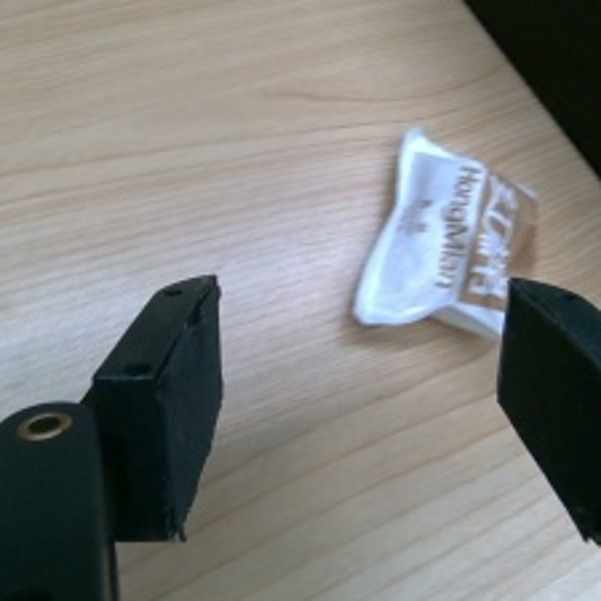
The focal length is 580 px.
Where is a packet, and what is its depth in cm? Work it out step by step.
Pixel: (455, 233)
Endpoints: (386, 225), (509, 262)
Span in pixels = √((509 - 386)² + (262 - 225)²) = 128 px
Real span ≈ 3.4 cm
Depth = focal length × real span / span in pixels = 580 × 3.4 / 128 = 15.4 cm
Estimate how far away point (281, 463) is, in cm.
13.4
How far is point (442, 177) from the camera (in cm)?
16.3
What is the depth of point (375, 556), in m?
0.129
